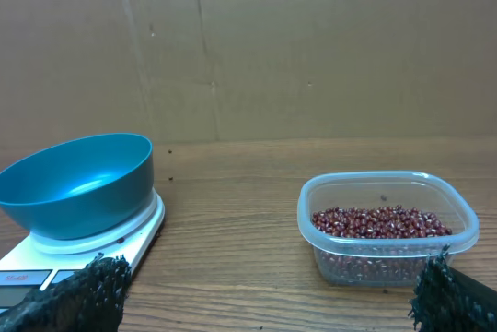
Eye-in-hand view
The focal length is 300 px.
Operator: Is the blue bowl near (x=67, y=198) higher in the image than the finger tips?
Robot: Yep.
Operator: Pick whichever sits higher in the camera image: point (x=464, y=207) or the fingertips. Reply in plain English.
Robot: Point (x=464, y=207) is higher in the camera image.
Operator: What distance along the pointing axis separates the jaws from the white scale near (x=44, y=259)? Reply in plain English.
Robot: Along where the gripper points, the separation between its tips and the white scale is 7.0 inches.
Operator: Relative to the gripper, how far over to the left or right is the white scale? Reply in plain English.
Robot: The left/right displacement of the white scale relative to the tool tip is 10.0 inches left.
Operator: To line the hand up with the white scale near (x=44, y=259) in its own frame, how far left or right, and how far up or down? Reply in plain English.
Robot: To center the white scale near (x=44, y=259) on the tool axis, the gripper moves 10.0 inches left and 6.2 inches down.
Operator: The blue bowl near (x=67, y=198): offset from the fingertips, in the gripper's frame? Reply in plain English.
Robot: The hand-frame displacement from the fingertips to the blue bowl near (x=67, y=198) is 7.8 inches left, 2.9 inches down and 6.6 inches forward.
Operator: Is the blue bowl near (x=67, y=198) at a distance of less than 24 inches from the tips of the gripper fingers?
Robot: Yep.
